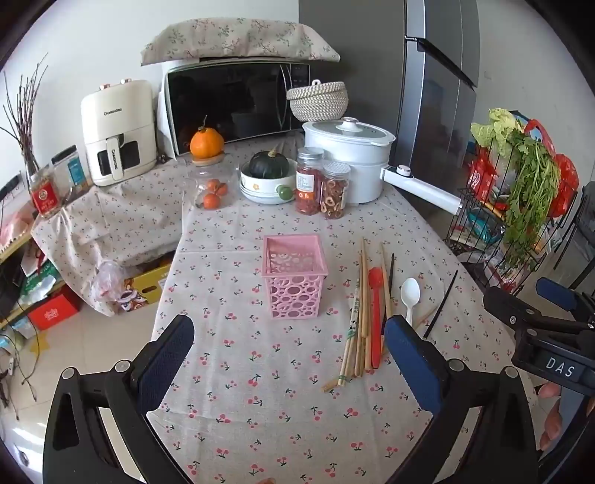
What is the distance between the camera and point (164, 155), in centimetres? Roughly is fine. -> approximately 59 cm
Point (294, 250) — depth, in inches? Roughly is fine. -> approximately 13 in
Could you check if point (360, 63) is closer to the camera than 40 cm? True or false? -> false
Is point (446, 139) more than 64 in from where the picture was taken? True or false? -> false
